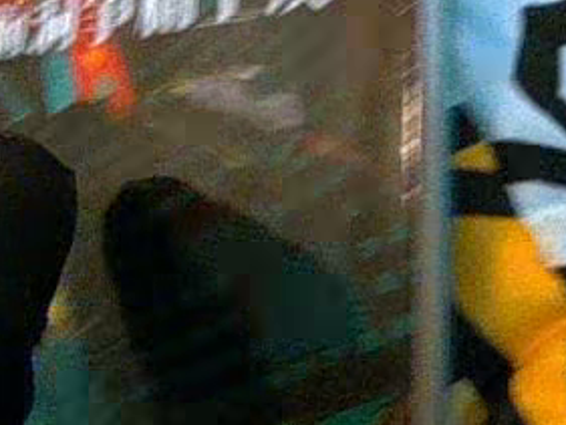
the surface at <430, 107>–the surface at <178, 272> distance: 37 mm
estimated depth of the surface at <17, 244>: 84 mm
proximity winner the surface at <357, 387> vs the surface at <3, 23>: the surface at <357, 387>
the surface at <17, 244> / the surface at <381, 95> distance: 43 mm
